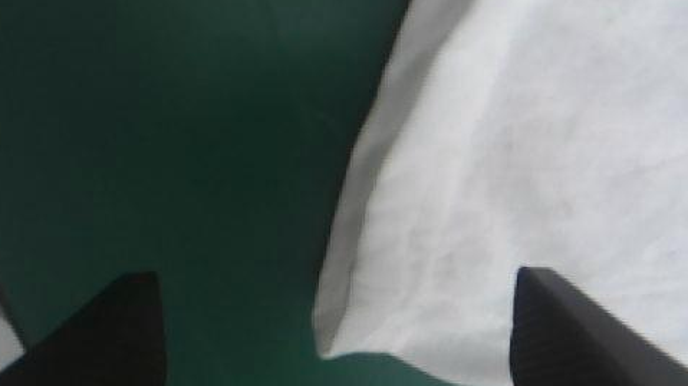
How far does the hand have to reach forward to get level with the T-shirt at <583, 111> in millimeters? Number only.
31
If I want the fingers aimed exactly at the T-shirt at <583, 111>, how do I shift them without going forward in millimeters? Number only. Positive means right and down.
51, -28
